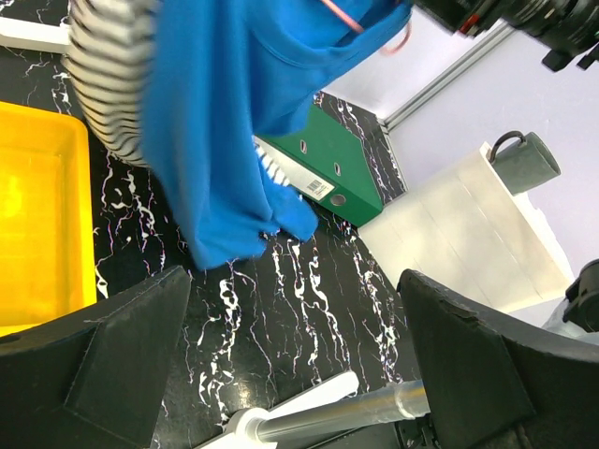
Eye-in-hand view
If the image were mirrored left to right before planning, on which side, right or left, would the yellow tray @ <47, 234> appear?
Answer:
right
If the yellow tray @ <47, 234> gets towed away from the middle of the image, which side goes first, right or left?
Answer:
left
